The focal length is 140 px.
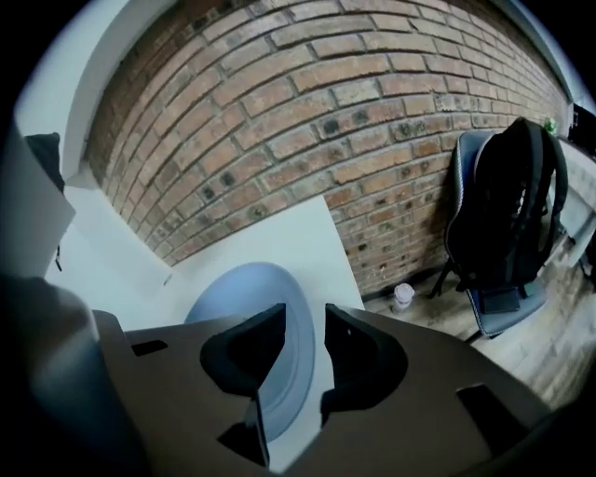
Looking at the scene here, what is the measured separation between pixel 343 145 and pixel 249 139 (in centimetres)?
22.4

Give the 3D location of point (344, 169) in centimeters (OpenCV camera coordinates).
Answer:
(11.2, -17.6, 33.5)

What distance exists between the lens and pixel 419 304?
2.121ft

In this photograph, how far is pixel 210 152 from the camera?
0.289 meters

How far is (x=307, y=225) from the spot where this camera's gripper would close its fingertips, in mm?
232

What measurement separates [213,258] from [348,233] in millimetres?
461

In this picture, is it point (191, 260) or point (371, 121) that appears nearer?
point (371, 121)

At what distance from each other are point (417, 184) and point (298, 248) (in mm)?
426

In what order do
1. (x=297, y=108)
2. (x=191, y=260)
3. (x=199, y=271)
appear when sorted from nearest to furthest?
(x=297, y=108) → (x=199, y=271) → (x=191, y=260)

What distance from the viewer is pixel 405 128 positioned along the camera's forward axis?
0.257 meters

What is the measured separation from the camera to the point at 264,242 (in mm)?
354

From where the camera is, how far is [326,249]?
0.257m

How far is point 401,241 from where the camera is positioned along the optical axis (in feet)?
1.684

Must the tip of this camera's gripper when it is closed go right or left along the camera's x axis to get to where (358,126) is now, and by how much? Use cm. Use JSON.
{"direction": "right", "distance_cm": 14.1}

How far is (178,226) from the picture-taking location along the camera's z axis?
1.384ft

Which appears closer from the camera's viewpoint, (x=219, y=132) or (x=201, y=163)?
(x=219, y=132)

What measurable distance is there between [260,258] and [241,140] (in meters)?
0.286

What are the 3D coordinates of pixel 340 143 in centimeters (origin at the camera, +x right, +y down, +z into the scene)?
(9.4, -22.5, 29.4)

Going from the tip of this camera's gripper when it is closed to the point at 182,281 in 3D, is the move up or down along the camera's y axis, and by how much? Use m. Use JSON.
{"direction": "down", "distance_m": 0.114}

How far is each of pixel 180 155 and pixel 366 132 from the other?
48.4 cm

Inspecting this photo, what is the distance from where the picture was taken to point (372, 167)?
330mm

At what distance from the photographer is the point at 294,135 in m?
0.283

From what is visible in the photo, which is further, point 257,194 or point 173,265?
point 173,265

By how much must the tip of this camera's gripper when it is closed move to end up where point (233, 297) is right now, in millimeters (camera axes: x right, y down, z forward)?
(-96, 39, 87)

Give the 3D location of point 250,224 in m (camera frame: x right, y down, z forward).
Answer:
(-0.157, -0.039, 0.431)

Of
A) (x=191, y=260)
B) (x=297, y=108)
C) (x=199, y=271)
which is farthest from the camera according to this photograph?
(x=191, y=260)

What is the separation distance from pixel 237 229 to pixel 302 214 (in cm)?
23.1
